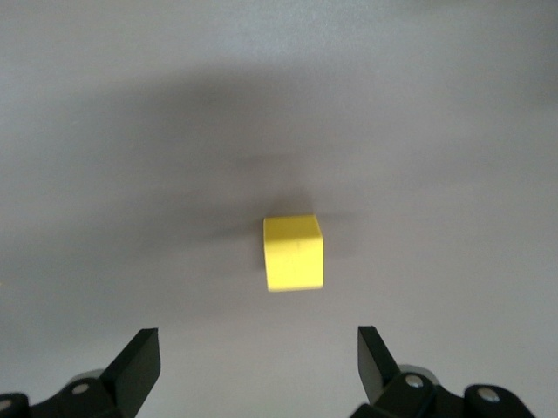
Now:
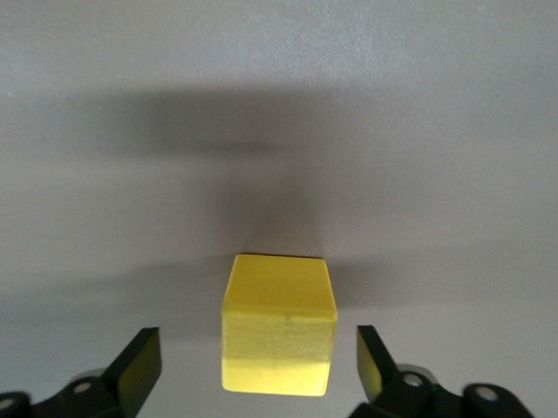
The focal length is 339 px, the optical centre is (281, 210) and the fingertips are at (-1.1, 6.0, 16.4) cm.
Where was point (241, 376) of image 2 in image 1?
[277, 282]
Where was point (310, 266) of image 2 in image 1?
[307, 219]
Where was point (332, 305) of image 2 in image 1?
[320, 234]
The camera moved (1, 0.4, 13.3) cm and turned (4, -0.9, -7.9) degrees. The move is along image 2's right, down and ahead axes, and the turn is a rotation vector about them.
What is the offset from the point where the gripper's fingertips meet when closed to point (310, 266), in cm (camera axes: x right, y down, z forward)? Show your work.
In image 1: (307, 219)
Lens distortion: small, but the parallax is too slight for a reliable depth
Depth ≈ 17.2 cm
Right of the camera = (x - centre x) * depth / focal length = (310 - 281) * 17.2 / 339 = 1.5 cm
Down from the camera = (y - centre y) * depth / focal length = (266 - 210) * 17.2 / 339 = 2.8 cm
Offset = (right, down, depth) - fingertips = (1.5, 2.8, 17.2) - (-1.1, 6.0, 16.4) = (2.6, -3.2, 0.8) cm
Between the fingers? no
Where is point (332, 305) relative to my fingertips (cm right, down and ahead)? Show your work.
In image 1: (320, 234)
Lens distortion: small
Without the rotation = (320, 234) rotated by (-4, 0.9, 7.9) degrees = (320, 264)
Parallax in y = 264 - 305 = -41 px
Pixels from centre = 264 - 210 = 54 px
Depth = (focal length * move down - pixels from centre * move ahead) / parallax = (339 * 0.4 - 54 * 13.3) / (-41) = (135.6 - 718.2) / (-41) = -582.6 / (-41) = 14.2 cm
Right of the camera = (x - centre x) * depth / focal length = (332 - 281) * 14.2 / 339 = 2.1 cm
Down from the camera = (y - centre y) * depth / focal length = (305 - 210) * 14.2 / 339 = 4.0 cm
Offset = (right, down, depth) - fingertips = (2.1, 4.0, 14.2) - (-1.1, 6.0, 16.4) = (3.2, -2.0, -2.2) cm
Between the fingers? no
